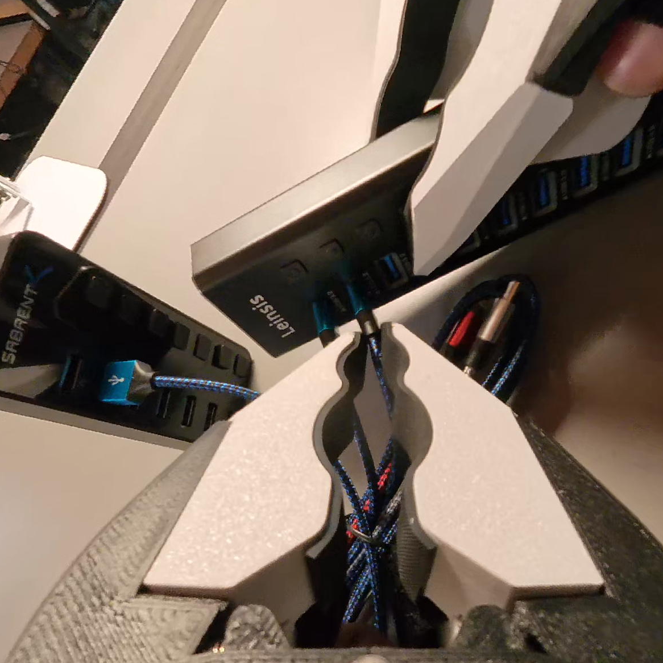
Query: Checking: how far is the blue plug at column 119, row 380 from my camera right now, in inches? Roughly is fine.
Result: 6 inches
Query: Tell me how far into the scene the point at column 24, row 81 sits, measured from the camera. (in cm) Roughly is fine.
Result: 144 centimetres
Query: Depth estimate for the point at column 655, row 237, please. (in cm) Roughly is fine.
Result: 15 centimetres
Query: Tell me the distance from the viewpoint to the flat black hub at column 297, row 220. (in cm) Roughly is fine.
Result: 14 centimetres
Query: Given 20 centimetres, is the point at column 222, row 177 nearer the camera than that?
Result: no
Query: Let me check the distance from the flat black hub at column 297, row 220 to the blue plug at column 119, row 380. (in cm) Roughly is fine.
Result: 8 centimetres
